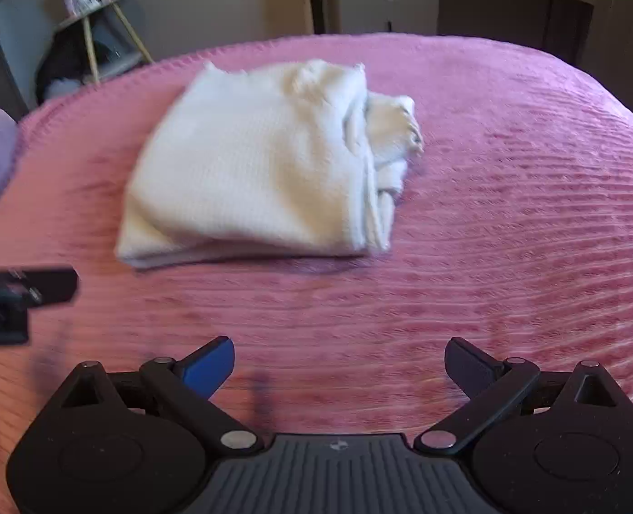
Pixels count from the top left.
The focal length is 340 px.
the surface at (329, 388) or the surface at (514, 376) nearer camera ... The surface at (514, 376).
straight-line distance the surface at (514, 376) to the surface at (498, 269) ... 146mm.
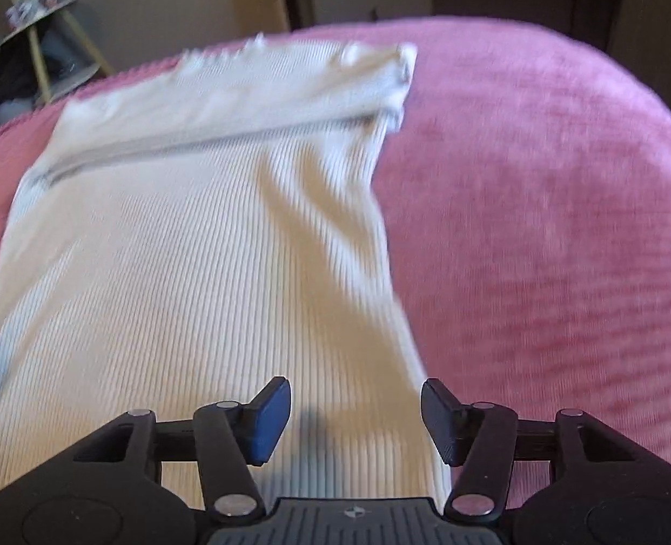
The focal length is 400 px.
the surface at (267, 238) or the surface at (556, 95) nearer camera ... The surface at (267, 238).
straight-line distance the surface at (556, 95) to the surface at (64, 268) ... 448mm.
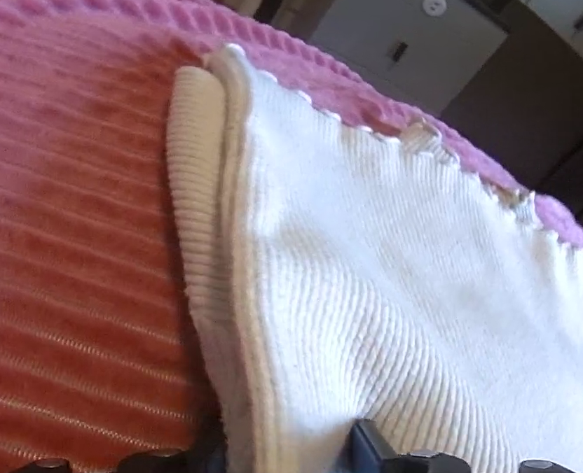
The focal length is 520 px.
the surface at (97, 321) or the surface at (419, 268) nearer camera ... The surface at (97, 321).
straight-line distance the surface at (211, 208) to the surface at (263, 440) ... 85mm.
